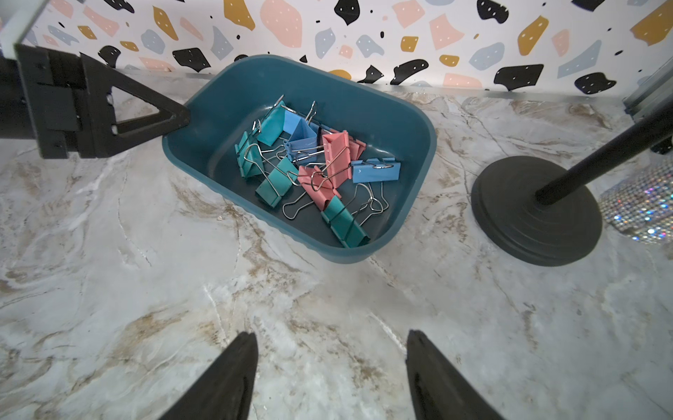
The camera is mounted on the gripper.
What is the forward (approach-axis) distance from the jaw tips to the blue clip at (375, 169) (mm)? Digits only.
181
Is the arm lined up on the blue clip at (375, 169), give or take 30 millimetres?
Nope.
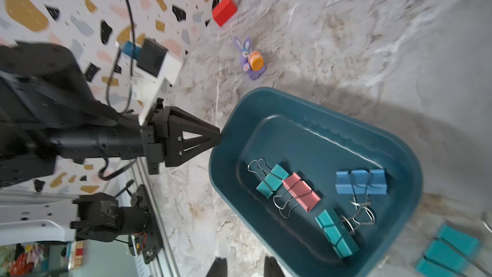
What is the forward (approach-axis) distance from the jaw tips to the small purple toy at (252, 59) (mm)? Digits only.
315
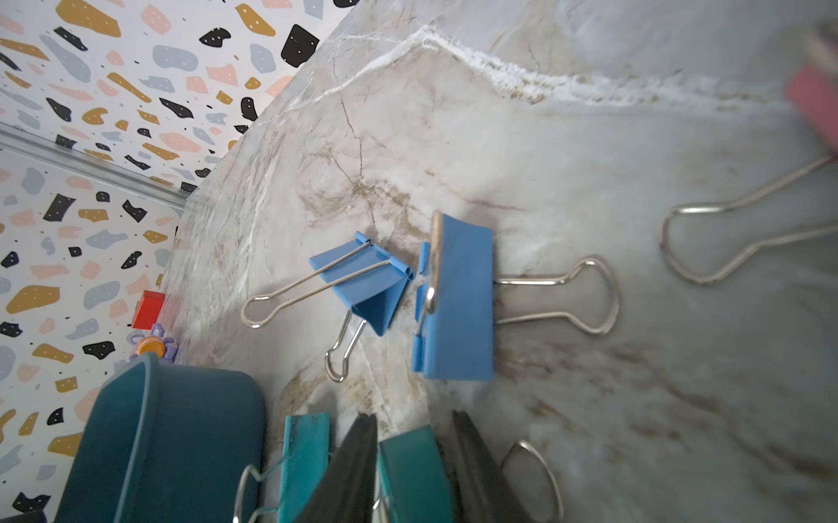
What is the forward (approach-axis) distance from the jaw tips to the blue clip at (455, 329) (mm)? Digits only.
11
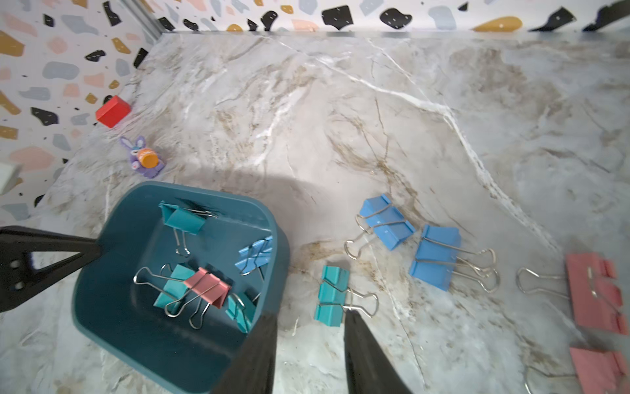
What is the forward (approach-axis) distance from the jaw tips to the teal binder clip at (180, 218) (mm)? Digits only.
174
